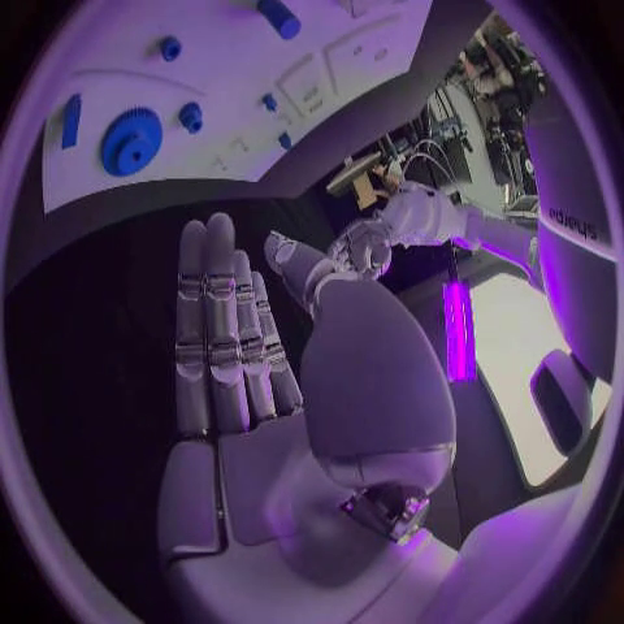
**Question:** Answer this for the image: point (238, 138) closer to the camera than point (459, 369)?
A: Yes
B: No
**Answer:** A

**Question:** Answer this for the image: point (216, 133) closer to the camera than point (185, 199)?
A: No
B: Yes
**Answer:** B

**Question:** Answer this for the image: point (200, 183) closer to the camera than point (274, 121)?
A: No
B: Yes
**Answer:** A

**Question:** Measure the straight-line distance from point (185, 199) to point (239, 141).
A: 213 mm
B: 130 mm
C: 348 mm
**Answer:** B

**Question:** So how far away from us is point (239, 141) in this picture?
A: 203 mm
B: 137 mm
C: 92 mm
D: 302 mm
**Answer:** A

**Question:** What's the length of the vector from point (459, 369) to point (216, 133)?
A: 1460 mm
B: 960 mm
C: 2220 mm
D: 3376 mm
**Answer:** B

